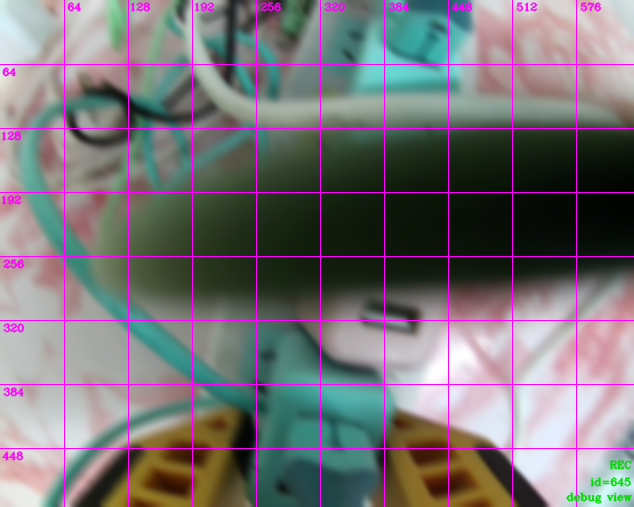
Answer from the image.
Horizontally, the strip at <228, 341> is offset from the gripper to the left.
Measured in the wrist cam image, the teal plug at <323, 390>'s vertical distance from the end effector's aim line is 1.2 inches up.
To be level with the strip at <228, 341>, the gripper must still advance 0.8 inches.
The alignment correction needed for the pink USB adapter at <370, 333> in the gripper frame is 0.7 inches to the right and 1.6 inches up.
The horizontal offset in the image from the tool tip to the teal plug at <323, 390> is 0.3 inches to the right.
